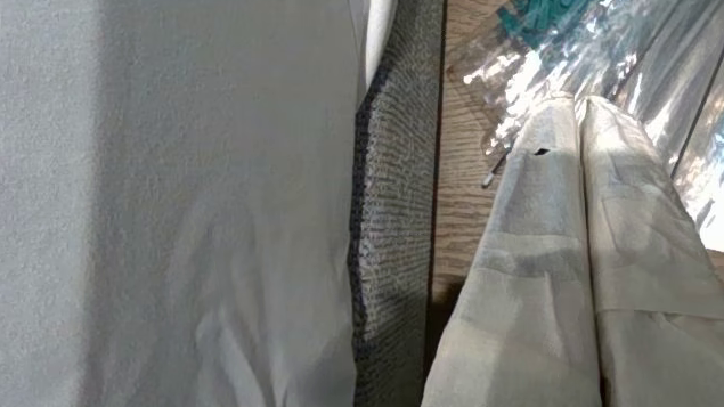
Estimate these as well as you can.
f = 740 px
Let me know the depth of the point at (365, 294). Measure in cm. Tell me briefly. Maybe 33.8 cm.
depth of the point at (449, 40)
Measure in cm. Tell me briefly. Roughly 65.1 cm from the viewpoint.
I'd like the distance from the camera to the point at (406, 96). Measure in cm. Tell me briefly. 39.0 cm, roughly.
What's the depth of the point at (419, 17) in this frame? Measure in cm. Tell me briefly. Around 41.8 cm.
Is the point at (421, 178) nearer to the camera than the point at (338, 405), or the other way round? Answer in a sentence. The point at (338, 405) is nearer the lens.
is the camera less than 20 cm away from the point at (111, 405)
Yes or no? Yes
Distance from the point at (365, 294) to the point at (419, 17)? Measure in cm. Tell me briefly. Around 16.9 cm, point to point.
